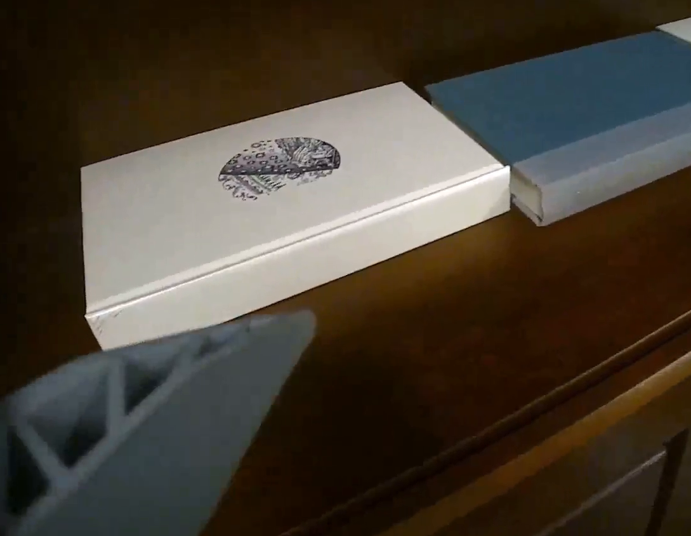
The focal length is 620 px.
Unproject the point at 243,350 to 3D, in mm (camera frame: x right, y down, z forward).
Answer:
(-15, 13, 101)

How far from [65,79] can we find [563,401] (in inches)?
13.63

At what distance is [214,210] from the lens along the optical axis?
1.199 feet

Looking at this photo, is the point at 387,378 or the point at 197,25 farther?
the point at 197,25

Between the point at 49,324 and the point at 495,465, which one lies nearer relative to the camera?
the point at 495,465

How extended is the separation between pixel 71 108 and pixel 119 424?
37.7 centimetres

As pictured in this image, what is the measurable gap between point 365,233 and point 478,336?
0.084 meters

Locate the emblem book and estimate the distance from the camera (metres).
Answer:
(285,197), 0.367 metres

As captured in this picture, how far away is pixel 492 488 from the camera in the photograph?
0.261 metres

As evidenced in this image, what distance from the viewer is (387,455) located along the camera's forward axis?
0.885ft

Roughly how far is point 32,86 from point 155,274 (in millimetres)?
161

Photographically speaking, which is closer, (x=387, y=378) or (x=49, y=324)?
(x=387, y=378)

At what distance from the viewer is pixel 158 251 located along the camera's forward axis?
0.345 m

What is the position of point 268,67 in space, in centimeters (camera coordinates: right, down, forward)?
(-5.8, -13.8, 43.5)

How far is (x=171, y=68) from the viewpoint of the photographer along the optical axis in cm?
41.4

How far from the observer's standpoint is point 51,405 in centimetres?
8.4

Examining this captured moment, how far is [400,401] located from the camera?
28.8cm

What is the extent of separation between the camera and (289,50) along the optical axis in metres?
0.432
